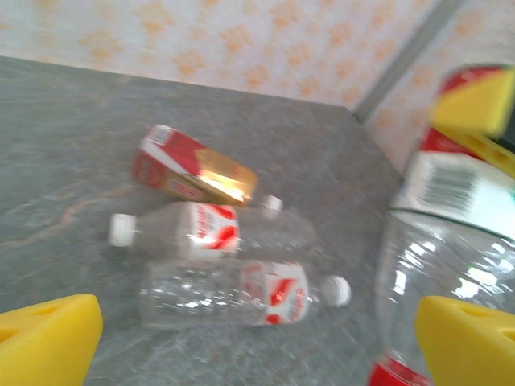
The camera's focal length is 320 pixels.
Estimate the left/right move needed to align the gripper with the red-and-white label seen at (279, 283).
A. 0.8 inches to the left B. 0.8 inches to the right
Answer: B
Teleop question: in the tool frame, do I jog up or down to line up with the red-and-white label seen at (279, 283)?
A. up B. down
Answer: B
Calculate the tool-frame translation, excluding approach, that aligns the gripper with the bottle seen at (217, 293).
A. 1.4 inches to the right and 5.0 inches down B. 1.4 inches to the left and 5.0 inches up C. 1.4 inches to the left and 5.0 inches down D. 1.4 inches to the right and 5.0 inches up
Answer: C
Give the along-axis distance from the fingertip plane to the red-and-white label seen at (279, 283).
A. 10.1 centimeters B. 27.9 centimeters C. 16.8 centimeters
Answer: C
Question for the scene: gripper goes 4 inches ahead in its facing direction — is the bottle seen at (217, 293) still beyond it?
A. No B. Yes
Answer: B
